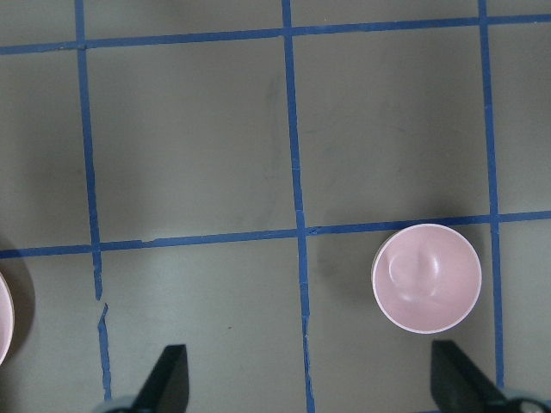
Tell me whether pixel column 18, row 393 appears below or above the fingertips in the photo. Below
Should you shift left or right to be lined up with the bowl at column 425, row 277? Right
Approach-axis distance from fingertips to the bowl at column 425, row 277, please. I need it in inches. 12.3 inches
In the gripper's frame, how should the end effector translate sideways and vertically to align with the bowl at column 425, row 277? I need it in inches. Right 6.4 inches, then down 2.3 inches
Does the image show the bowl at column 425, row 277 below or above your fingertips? Above
